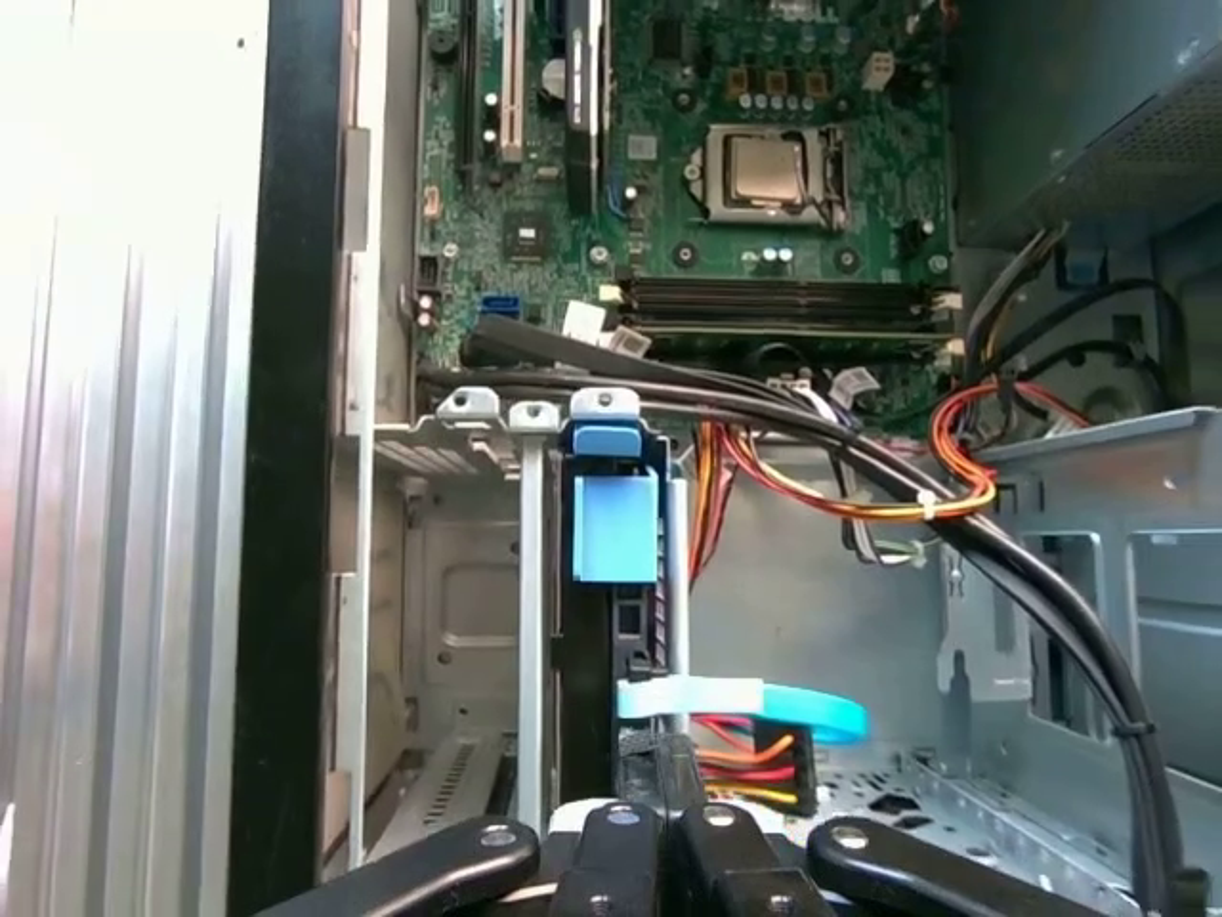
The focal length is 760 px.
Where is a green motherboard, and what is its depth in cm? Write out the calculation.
Position in the image: (766, 85)
Opposite edges: (421, 183), (948, 183)
Span in pixels = 948 − 421 = 527 px
True span ≈ 24.4 cm
Depth = focal length × true span / span in pixels = 760 × 24.4 / 527 = 35.2 cm
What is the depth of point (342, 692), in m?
0.170
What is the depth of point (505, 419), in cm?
19.2
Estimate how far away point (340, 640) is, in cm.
17.1
